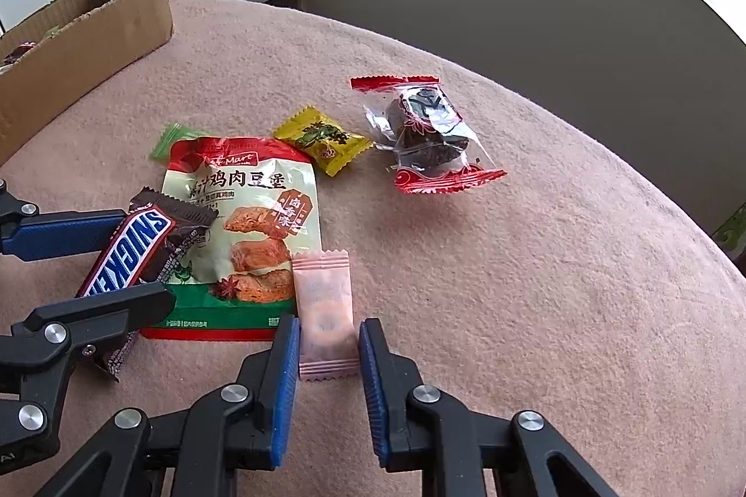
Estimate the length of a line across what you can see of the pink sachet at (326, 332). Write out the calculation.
Real span ≈ 4.8 cm
Edge pixels: (321, 251), (330, 377)
Span in the image = √((330 − 321)² + (377 − 251)²) = 126 px
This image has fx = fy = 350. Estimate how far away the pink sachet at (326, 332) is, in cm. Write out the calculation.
Depth = focal length × real span / span in the image = 350 × 4.8 / 126 = 13.3 cm
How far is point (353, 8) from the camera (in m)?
0.643
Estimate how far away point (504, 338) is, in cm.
12.6
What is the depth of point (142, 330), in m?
0.123
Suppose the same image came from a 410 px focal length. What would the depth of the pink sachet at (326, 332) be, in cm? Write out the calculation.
Depth = focal length × real span / span in the image = 410 × 4.8 / 126 = 15.6 cm
